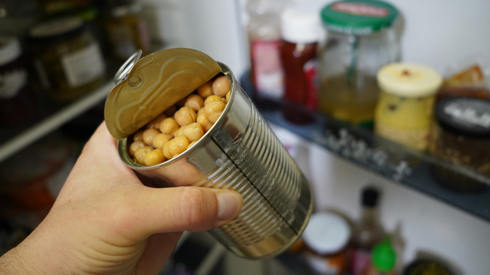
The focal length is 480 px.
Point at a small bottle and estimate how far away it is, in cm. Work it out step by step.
Pixel: (299, 63)
Edges: (299, 9), (299, 123)
Size in pixels = 123 - 9 = 114 px
Actual size ~ 11.8 cm
Depth = focal length * actual size / size in pixels = 480 * 11.8 / 114 = 49.7 cm
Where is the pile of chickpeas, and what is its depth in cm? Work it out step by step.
Pixel: (181, 124)
Edges: (133, 160), (228, 86)
Size in pixels = sqrt((228 - 133)**2 + (160 - 86)**2) = 120 px
Actual size ~ 8.0 cm
Depth = focal length * actual size / size in pixels = 480 * 8.0 / 120 = 32.0 cm
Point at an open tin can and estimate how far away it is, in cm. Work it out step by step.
Pixel: (242, 173)
Edges: (202, 137), (298, 235)
Size in pixels = sqrt((298 - 202)**2 + (235 - 137)**2) = 137 px
Actual size ~ 9.3 cm
Depth = focal length * actual size / size in pixels = 480 * 9.3 / 137 = 32.6 cm
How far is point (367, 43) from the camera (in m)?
0.465
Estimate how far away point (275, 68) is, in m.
0.521
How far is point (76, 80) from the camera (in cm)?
53.4
